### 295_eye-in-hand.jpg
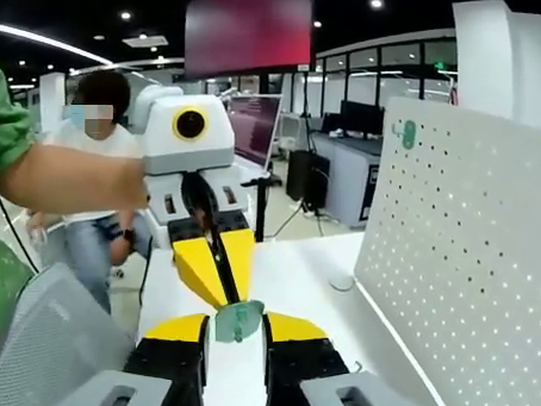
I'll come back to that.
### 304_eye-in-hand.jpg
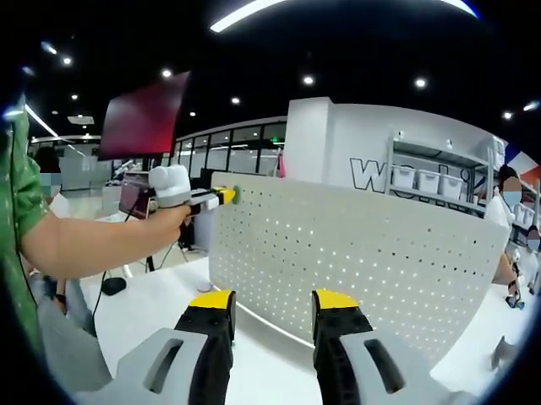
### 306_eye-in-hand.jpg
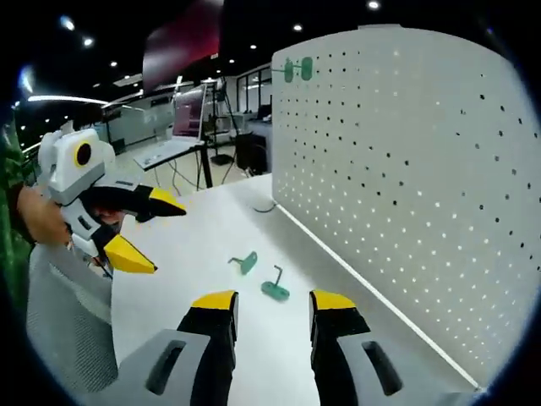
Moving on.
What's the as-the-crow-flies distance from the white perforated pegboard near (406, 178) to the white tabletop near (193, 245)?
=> Just about 0.4 meters.
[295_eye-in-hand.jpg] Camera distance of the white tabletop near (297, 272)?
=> Roughly 0.5 meters.
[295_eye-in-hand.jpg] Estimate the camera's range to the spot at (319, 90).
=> About 5.3 meters.
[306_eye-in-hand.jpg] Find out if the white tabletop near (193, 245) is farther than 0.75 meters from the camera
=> no
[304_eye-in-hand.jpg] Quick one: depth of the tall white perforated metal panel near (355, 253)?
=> Its depth is about 0.3 meters.
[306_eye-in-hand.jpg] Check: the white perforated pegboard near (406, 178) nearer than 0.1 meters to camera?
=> no
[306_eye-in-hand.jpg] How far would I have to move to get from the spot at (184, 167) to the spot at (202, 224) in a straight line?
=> Around 3.1 meters, point to point.
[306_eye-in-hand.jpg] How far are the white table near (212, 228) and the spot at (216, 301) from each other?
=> Around 0.3 meters, point to point.
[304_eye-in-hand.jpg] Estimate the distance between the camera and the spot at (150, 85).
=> That's 0.5 meters.
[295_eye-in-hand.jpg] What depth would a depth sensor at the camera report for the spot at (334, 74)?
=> Looks like 4.8 meters.
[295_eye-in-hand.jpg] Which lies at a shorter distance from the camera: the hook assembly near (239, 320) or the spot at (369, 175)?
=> That would be the hook assembly near (239, 320).
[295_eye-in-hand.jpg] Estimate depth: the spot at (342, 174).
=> Estimated at 2.4 meters.
